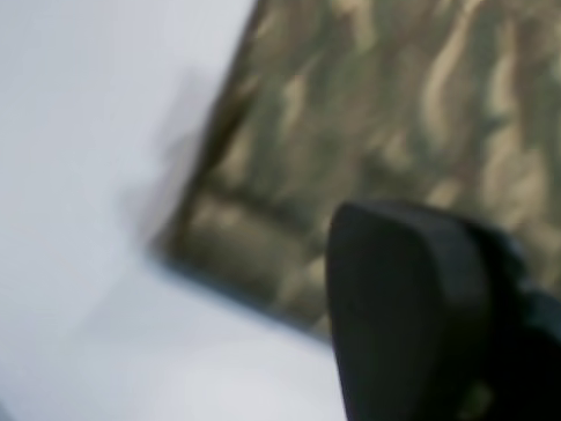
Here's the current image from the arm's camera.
<question>Which is farther out, the spot at pixel (430,413) or the spot at pixel (236,311)?</question>
<answer>the spot at pixel (236,311)</answer>
<question>Which is farther out, the spot at pixel (5,152) or the spot at pixel (508,1)?</question>
<answer>the spot at pixel (508,1)</answer>
<question>Which is farther out, the spot at pixel (258,61) or the spot at pixel (104,174)?</question>
<answer>the spot at pixel (258,61)</answer>
<question>Quick one: depth of the spot at pixel (146,196)?</question>
<answer>about 242 millimetres</answer>
<question>Using depth, how far is the spot at pixel (104,174) from the spot at pixel (5,152)?</question>
<answer>about 39 millimetres</answer>
<question>Give an estimate of the distance between the spot at pixel (146,196) and the spot at pixel (258,61).</question>
<answer>about 85 millimetres</answer>
